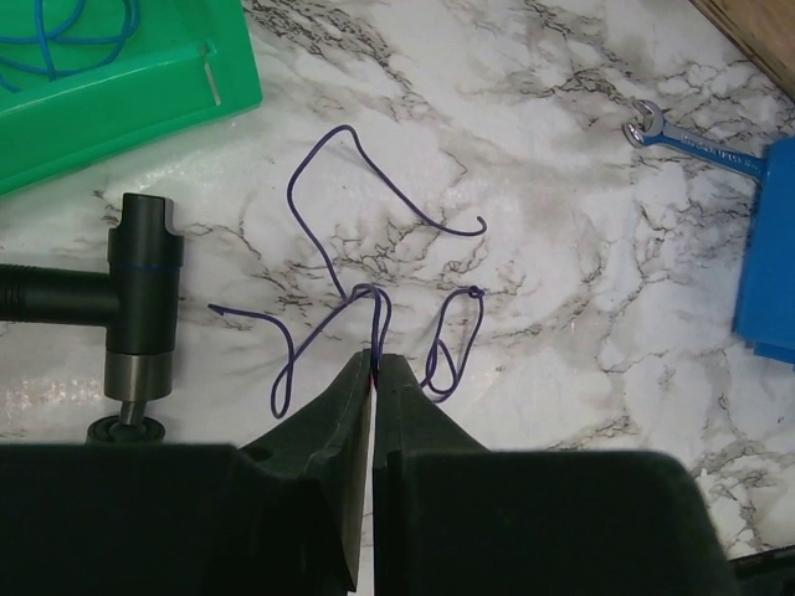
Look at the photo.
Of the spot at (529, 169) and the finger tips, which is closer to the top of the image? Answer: the spot at (529, 169)
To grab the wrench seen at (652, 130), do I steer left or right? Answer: right
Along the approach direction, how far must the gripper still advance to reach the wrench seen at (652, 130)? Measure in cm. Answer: 17.0 centimetres
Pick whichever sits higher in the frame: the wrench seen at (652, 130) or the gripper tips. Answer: the wrench seen at (652, 130)
